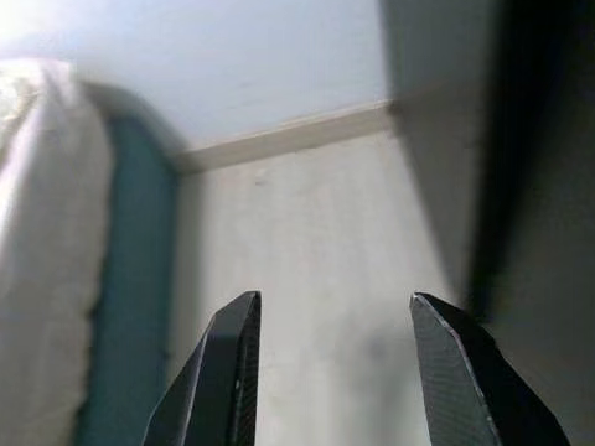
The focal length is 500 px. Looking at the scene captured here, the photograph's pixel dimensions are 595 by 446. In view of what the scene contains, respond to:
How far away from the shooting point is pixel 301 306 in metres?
0.884

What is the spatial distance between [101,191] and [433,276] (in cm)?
56.0

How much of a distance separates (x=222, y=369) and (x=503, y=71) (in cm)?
30.6

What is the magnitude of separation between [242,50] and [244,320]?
85.8 centimetres

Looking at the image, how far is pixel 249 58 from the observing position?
89.7 centimetres

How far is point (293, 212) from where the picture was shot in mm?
996

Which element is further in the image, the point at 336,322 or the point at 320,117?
the point at 320,117

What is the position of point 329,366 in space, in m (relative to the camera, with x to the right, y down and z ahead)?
(0.052, 0.234, 0.819)

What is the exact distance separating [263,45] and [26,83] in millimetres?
374

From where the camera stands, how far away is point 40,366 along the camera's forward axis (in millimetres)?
598

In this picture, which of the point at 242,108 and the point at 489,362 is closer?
the point at 489,362

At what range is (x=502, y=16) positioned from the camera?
0.963ft

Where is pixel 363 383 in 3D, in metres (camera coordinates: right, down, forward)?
(0.105, 0.254, 0.793)

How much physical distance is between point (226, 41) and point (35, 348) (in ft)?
1.846

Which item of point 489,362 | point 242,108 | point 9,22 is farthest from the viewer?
point 242,108

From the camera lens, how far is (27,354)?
587 mm

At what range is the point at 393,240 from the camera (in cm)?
90.9

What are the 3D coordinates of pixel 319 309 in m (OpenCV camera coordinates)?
(0.038, 0.150, 0.874)

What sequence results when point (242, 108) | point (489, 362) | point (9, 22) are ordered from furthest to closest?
1. point (242, 108)
2. point (9, 22)
3. point (489, 362)

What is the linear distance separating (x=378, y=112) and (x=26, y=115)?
0.609 meters

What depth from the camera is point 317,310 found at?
87.3 cm

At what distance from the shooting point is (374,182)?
38.93 inches

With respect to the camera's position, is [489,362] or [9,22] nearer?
[489,362]
